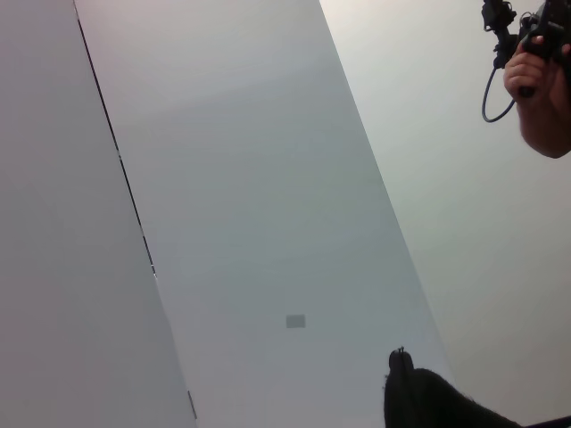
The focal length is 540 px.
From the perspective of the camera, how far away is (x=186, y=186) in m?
0.932

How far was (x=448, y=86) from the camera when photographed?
1653mm

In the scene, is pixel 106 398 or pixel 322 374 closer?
pixel 106 398

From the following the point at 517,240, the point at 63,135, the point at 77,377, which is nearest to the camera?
the point at 77,377

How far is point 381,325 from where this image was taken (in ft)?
2.828

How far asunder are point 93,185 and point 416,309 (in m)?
0.540

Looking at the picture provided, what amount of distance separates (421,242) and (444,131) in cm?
35.2

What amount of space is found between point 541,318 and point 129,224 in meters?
1.244

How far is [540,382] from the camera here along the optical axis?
1573 millimetres

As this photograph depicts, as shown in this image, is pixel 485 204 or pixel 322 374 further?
pixel 485 204

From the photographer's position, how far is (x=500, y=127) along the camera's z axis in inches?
65.44

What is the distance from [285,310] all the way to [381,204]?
233mm

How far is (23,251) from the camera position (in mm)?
639

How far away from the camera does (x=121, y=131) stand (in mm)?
959

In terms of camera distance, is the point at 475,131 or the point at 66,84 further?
the point at 475,131

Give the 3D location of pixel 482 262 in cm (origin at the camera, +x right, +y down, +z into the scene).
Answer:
(61.3, 13.9, 165.6)

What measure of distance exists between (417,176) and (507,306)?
46.8cm

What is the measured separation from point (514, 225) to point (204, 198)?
109.5 cm

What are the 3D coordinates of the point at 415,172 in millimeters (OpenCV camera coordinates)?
(422, -138, 1695)

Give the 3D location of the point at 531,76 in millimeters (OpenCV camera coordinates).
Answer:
(307, -172, 671)

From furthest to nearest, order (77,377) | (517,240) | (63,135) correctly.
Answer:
(517,240), (63,135), (77,377)

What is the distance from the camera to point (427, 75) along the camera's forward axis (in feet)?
5.476

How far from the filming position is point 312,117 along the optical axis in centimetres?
91.2
